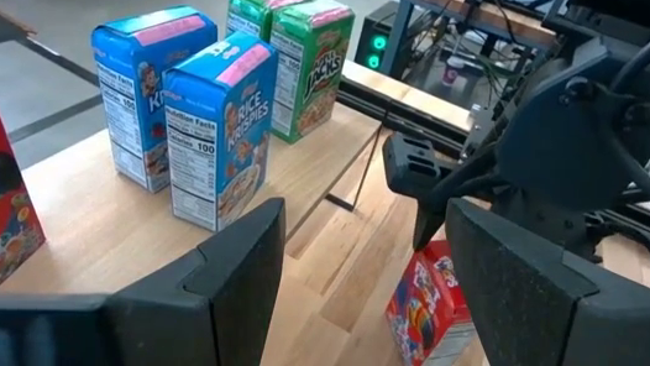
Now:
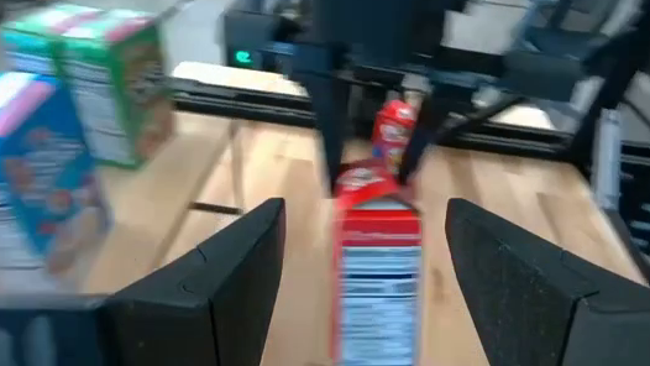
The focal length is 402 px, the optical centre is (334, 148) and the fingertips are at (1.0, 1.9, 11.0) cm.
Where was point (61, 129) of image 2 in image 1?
[263, 90]
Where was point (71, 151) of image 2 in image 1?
[261, 111]
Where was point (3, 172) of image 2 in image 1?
[223, 115]
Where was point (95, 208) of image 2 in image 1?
[259, 166]
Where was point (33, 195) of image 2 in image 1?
[232, 141]
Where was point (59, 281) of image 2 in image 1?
[221, 218]
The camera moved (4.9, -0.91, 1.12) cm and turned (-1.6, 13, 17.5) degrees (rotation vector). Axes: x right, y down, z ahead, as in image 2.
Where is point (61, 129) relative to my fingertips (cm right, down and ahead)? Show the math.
In image 1: (263, 90)
Lens distortion: small
Corrected for the turn = (263, 90) rotated by (1.6, -13, -17.5) degrees = (147, 114)
Parallax in x = 147 - 61 = 86 px
Pixels from centre = 147 - 334 = -187 px
Depth = (focal length * move right - pixels from centre * move ahead) / parallax = (402 * 4.9 - (-187) * 1.12) / 86 = (1969.8 - (-209.44)) / 86 = 2179.24 / 86 = 25.3 cm
Right of the camera ~ -17.5 cm
Down from the camera ~ -1.2 cm
Offset = (right, down, depth) - fingertips = (-17.5, -1.2, 25.3) - (1.0, 1.9, 11.0) = (-18.5, -3.1, 14.3) cm
Would the fingertips close on that exact spot? no
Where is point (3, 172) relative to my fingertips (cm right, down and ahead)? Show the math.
In image 1: (223, 115)
Lens distortion: small
Corrected for the turn = (223, 115) rotated by (1.6, -13, -17.5) degrees = (110, 153)
Parallax in x = 110 - 3 = 107 px
Pixels from centre = 110 - 334 = -224 px
Depth = (focal length * move right - pixels from centre * move ahead) / parallax = (402 * 4.9 - (-224) * 1.12) / 107 = (1969.8 - (-250.88)) / 107 = 2220.68 / 107 = 20.8 cm
Right of the camera ~ -17.5 cm
Down from the camera ~ 1.3 cm
Offset = (right, down, depth) - fingertips = (-17.5, 1.3, 20.8) - (1.0, 1.9, 11.0) = (-18.5, -0.6, 9.8) cm
Would the fingertips close on that exact spot? no
